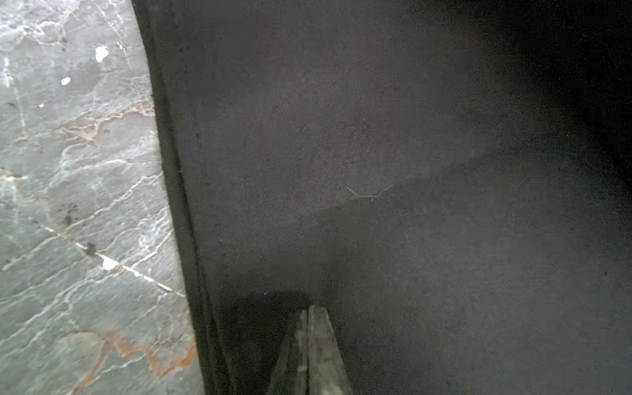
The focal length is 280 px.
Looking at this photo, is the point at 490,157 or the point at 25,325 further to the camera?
the point at 490,157

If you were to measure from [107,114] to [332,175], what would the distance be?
0.091m

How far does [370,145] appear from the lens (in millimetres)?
111

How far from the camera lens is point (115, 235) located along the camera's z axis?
0.099 m

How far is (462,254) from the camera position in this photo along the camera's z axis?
0.351 ft

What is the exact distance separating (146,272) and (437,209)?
10.9cm

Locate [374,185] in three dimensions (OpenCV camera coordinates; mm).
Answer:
(23, -5, 109)

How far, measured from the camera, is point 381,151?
11.1 cm

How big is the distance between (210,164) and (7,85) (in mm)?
82

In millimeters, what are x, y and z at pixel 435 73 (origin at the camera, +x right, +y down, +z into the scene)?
(54, -52, 122)

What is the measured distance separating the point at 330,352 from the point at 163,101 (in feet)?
0.348

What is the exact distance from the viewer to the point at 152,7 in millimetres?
116

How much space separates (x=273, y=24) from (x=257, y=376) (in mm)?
130

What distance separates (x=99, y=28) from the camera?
0.110 m

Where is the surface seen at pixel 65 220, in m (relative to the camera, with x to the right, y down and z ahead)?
(-0.088, 0.007, 0.096)

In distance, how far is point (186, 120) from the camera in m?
0.111

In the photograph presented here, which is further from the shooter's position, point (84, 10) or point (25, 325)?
point (84, 10)

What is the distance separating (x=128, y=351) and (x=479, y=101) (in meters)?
0.163

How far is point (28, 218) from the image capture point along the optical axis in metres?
0.094

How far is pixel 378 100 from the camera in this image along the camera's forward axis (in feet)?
0.377
